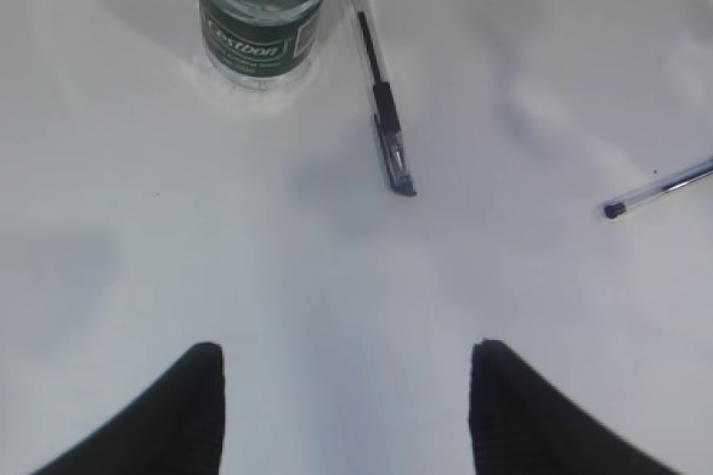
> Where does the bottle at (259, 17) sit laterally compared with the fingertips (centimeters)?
3.7 cm to the left.
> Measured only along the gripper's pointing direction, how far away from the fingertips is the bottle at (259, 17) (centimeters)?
17.1 cm.
